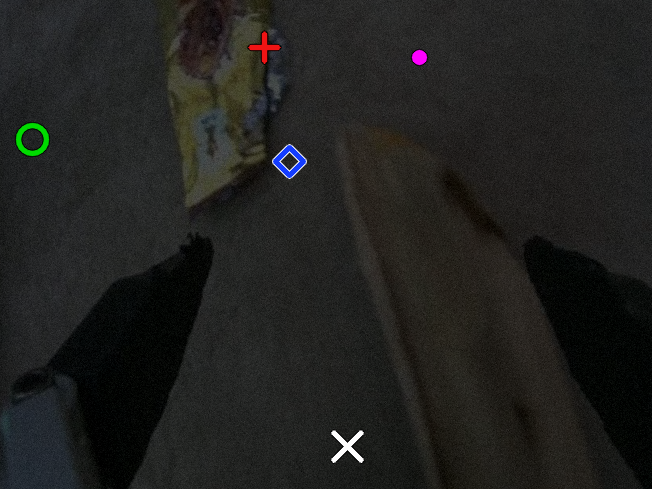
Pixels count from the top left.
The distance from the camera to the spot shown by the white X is 185 millimetres.
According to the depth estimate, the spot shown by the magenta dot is 202 millimetres from the camera.
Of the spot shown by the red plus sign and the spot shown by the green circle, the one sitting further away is the spot shown by the green circle.
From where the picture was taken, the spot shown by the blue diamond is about 221 millimetres away.
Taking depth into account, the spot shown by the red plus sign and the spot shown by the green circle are 215 millimetres apart.
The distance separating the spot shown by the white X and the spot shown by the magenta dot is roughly 153 millimetres.
